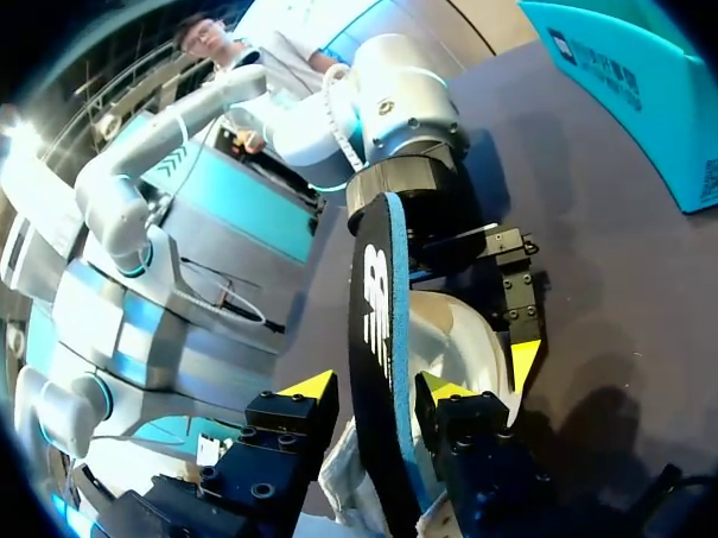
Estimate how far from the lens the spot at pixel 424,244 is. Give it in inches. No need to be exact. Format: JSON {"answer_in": 7}
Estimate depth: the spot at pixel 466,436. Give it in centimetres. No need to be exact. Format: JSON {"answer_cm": 6}
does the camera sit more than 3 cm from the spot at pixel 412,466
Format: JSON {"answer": true}
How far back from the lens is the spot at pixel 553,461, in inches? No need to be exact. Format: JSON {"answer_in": 4}
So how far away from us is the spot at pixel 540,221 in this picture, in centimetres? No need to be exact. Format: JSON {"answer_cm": 18}
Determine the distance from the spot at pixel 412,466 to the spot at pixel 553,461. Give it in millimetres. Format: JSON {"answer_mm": 128}
